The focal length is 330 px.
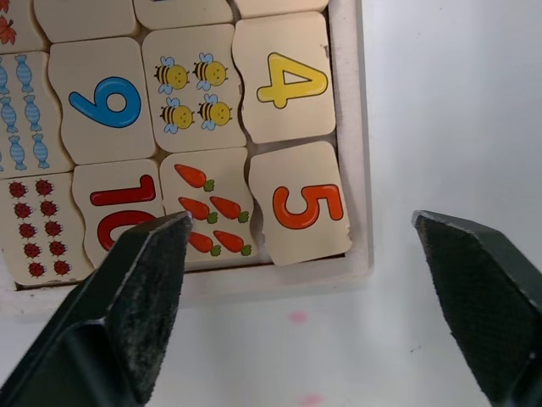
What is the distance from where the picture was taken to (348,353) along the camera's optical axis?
0.403 ft

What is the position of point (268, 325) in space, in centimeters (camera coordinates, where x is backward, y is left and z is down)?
(-12.0, 0.0, 4.6)

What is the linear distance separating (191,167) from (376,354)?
9.6 centimetres

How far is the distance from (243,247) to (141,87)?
59 mm

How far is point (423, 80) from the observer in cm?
10.2

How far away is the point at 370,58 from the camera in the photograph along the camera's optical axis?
99mm

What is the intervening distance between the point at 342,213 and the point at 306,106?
3.6cm

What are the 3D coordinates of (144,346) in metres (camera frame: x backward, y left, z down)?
(-0.067, 0.026, 0.030)

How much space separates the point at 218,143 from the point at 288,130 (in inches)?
0.87

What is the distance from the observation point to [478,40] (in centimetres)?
9.9

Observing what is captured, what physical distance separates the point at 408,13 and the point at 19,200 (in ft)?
0.45

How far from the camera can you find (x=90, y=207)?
10.6cm

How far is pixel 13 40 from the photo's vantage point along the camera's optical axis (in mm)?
95

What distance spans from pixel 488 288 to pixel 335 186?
0.05 metres

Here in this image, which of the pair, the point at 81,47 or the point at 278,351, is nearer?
the point at 81,47

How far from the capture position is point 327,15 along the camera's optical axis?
9.6 centimetres

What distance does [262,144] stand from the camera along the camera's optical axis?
0.10 meters

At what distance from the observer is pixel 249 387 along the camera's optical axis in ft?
0.41

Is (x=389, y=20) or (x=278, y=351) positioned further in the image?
(x=278, y=351)

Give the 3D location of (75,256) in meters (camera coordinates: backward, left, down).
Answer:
(-0.109, 0.065, 0.019)

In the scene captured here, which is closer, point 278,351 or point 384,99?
point 384,99
